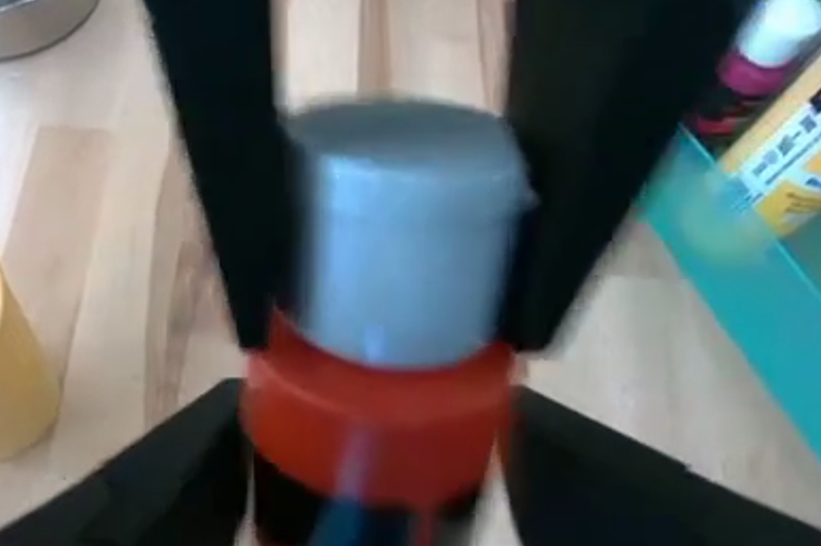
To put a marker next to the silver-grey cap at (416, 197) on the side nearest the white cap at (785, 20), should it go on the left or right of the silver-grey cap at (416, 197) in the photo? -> right
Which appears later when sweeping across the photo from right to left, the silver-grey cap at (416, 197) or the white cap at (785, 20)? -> the silver-grey cap
